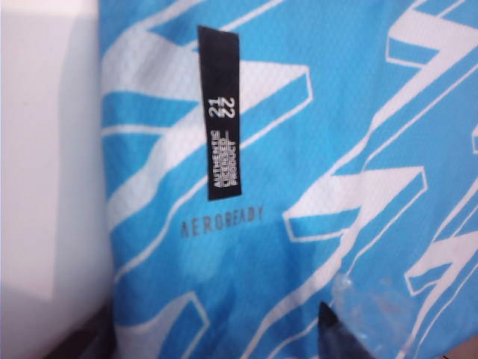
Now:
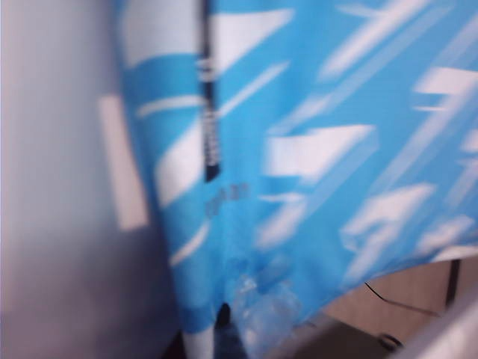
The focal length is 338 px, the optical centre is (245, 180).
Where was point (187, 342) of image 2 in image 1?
on the gripper
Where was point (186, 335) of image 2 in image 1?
on the gripper
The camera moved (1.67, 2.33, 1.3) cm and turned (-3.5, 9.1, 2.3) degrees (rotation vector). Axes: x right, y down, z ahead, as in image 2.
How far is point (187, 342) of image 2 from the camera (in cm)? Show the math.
Match in image 1: it moves with the camera, so can't triangulate
Estimated depth: about 8.0 cm
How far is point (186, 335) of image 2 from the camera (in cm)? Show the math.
Match in image 1: it moves with the camera, so can't triangulate
Estimated depth: about 8.2 cm
